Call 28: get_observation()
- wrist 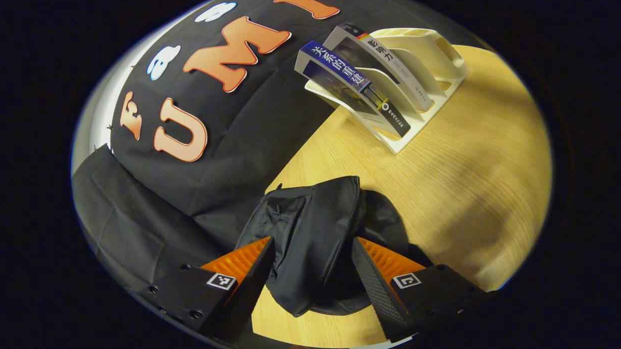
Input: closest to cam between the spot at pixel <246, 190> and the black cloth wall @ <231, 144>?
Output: The black cloth wall @ <231, 144>
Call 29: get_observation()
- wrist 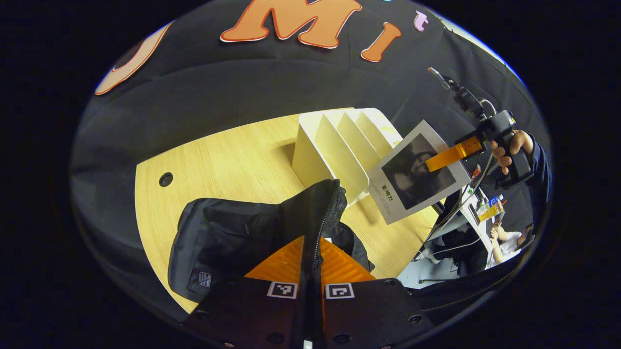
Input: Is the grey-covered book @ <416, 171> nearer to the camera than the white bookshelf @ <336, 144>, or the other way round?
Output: The grey-covered book
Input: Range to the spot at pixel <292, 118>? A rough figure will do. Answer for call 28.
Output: 64 centimetres
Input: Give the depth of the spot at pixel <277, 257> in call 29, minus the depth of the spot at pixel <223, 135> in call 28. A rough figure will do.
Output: -52 centimetres
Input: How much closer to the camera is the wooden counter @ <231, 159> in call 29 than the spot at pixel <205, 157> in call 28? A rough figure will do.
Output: 20 centimetres
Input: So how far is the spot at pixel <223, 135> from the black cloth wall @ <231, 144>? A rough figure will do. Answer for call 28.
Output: 6 centimetres
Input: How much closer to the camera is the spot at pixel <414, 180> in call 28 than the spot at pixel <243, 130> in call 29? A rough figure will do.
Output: 37 centimetres
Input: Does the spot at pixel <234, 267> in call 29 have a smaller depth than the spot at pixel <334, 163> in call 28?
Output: Yes
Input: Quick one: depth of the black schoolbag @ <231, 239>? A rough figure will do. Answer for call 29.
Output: 30 centimetres
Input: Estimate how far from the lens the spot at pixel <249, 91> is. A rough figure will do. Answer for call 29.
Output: 43 centimetres
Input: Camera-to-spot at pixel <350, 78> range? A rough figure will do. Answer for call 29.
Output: 60 centimetres
